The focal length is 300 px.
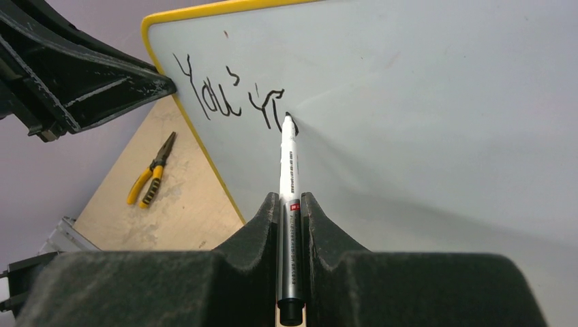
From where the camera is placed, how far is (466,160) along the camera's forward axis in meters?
0.16

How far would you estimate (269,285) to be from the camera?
0.08m

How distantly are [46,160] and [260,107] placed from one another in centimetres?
58.2

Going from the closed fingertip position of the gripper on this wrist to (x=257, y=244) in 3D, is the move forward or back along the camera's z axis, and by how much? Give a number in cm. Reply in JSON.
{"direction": "back", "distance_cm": 6.3}

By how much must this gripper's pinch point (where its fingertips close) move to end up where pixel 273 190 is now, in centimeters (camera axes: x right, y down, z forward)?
(-1.8, -0.5, 13.3)

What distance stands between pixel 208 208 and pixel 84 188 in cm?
35.5

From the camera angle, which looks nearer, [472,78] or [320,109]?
[472,78]

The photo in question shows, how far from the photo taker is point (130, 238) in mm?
513

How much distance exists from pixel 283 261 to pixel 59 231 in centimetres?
69.5

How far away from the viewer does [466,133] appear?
0.15 metres

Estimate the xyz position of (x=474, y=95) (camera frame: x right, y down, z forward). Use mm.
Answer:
(82, -33, 134)

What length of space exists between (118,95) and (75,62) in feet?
0.11

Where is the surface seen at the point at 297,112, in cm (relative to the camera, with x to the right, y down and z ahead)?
(0.2, -3.7, 19.8)

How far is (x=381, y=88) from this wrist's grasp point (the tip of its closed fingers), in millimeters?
83

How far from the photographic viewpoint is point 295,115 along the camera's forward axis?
20.0 centimetres

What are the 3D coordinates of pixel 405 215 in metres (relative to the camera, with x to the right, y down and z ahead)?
(0.080, 0.034, 0.211)

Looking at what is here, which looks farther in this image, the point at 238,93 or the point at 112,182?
the point at 112,182

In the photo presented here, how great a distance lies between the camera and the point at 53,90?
209 mm

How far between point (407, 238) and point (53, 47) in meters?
0.28

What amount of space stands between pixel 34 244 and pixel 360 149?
70.7cm

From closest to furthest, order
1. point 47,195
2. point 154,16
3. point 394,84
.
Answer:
point 394,84 < point 154,16 < point 47,195

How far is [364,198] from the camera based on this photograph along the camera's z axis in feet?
0.73

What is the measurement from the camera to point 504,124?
135 millimetres

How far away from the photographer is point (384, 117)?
166 millimetres

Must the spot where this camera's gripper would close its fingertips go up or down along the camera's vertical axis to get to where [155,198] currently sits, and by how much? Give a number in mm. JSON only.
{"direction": "down", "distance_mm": 30}

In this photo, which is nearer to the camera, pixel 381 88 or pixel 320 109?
pixel 381 88

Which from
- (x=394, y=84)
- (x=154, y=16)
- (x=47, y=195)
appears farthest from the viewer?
(x=47, y=195)
